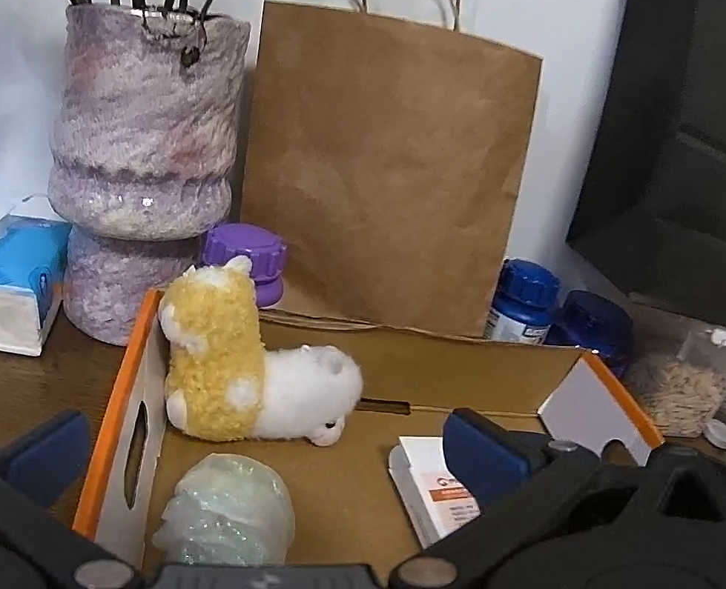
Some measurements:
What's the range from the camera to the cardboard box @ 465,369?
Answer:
393 mm
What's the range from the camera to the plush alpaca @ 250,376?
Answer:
299 mm
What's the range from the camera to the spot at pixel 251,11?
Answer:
379 mm
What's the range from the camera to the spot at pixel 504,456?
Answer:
113 mm
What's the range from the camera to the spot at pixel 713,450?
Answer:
456 mm
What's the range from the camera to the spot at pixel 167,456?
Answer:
294 mm
